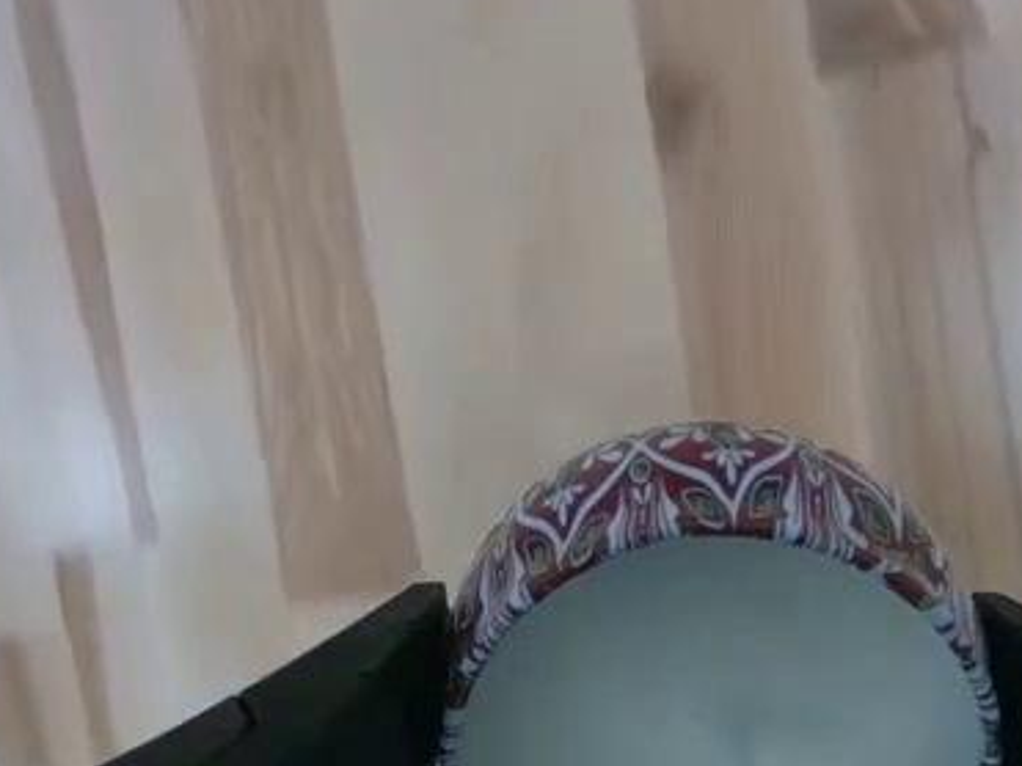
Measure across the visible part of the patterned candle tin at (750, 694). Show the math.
Real size ~ 5.7 cm
Edges: (447, 694), (993, 694)
Size in pixels = 993 - 447 = 546 px
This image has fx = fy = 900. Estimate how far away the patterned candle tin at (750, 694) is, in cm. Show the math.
Depth = focal length * real size / size in pixels = 900 * 5.7 / 546 = 9.4 cm
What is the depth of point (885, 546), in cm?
8.8
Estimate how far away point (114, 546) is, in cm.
27.9
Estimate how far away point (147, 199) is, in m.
0.265
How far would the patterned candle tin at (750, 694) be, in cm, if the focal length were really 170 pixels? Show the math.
Depth = focal length * real size / size in pixels = 170 * 5.7 / 546 = 1.8 cm
